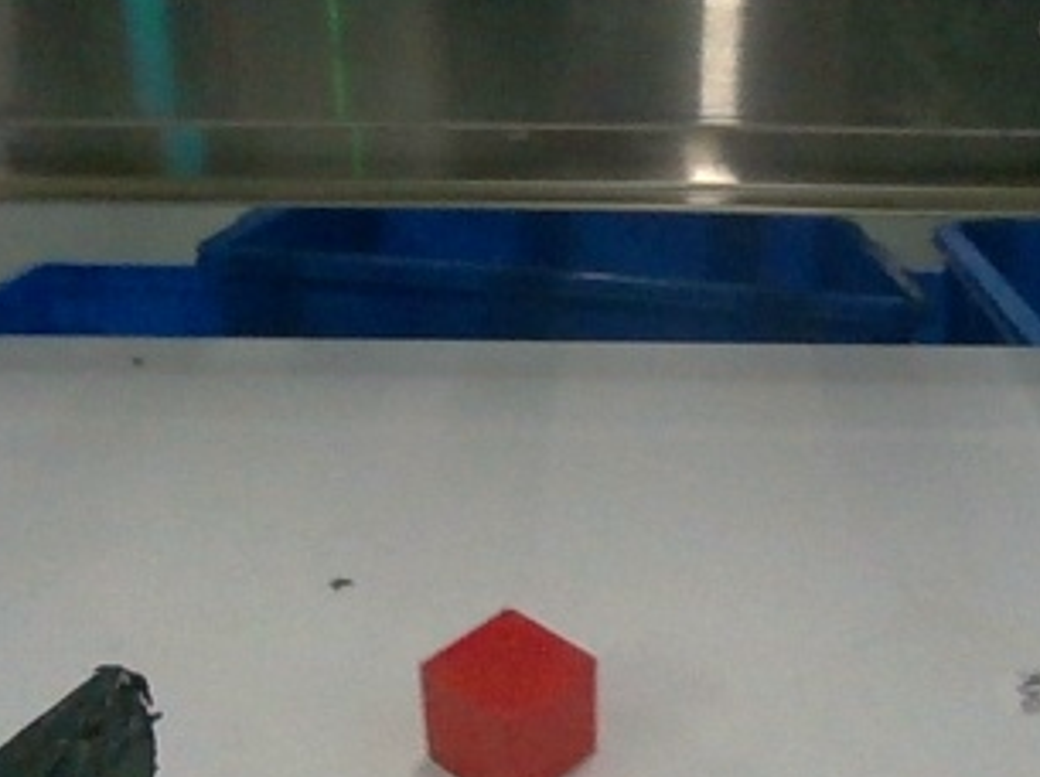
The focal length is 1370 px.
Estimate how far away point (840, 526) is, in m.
0.491
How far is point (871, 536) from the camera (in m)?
0.485
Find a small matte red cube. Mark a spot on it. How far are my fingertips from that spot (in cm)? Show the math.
Where the fingertips would meet: pixel (719, 727), depth ≈ 10.1 cm
Small matte red cube: pixel (506, 707), depth ≈ 35.8 cm
Forward = object depth - fingertip depth = 35.8 - 10.1 = 25.7 cm
Right of the fingertips ≈ -3.3 cm
Down from the fingertips ≈ 5.3 cm
Total distance = sqrt(forward^2 + right^2 + down^2) = sqrt(25.7^2 + (-3.3)^2 + 5.3^2) = 26.4 cm
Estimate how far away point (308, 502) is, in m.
0.502
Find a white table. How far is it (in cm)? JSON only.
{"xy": [908, 557], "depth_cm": 47.4}
